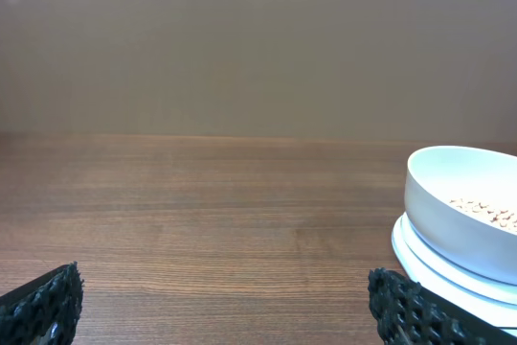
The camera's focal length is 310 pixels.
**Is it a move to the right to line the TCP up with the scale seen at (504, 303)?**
yes

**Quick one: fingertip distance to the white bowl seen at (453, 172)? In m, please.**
approx. 0.37m

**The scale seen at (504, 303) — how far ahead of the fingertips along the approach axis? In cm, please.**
approx. 12cm

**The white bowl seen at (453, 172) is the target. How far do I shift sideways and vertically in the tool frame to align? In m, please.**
0.26m right / 0.08m down

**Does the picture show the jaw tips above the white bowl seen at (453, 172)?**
no

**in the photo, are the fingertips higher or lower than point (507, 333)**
higher

